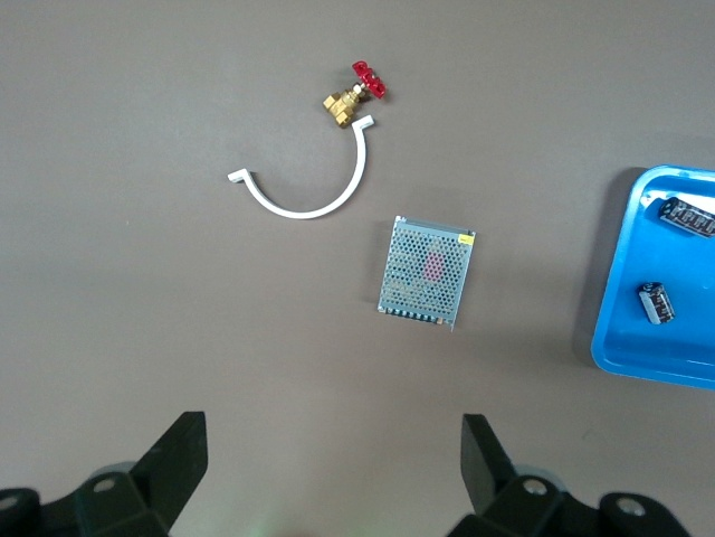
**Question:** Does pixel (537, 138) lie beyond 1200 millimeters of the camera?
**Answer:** No

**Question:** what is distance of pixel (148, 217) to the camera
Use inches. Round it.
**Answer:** About 23 inches.

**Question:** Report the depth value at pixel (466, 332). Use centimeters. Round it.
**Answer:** It's about 59 centimeters away.

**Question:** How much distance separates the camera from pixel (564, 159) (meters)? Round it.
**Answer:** I'd say 0.54 meters.

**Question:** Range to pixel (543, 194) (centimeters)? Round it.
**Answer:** That's 55 centimeters.

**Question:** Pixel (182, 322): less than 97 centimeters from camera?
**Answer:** Yes

